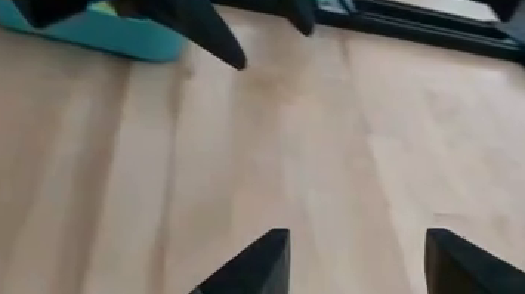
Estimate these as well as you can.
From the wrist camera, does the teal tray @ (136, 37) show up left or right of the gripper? left
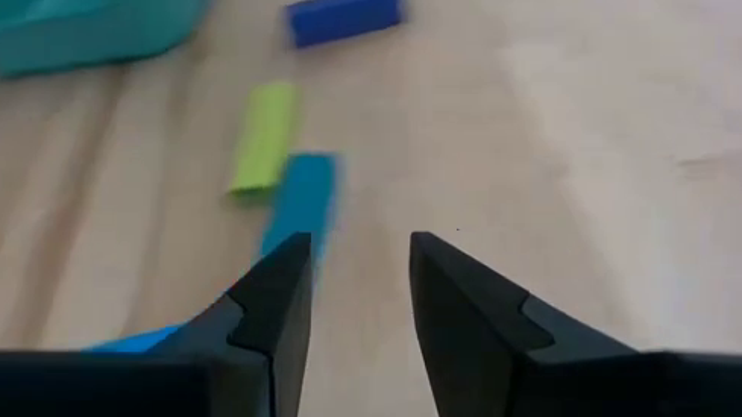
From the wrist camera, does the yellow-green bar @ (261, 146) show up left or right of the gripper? left
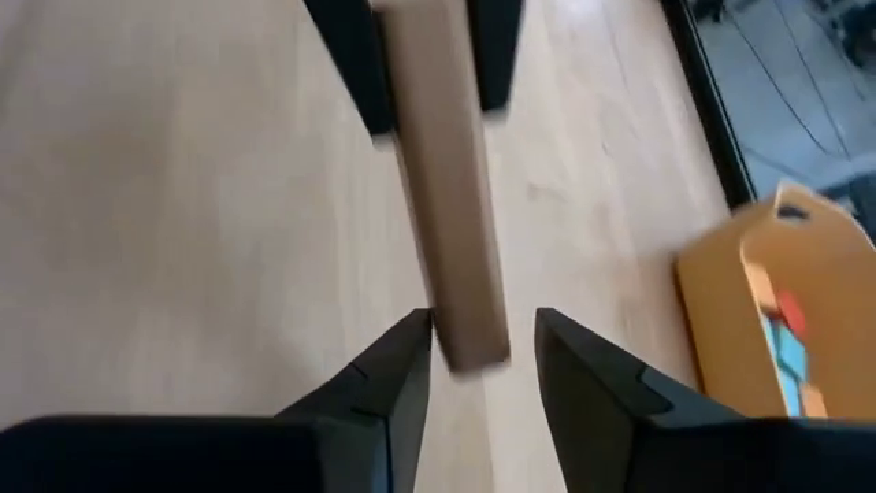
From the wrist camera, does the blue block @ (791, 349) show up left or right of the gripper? right
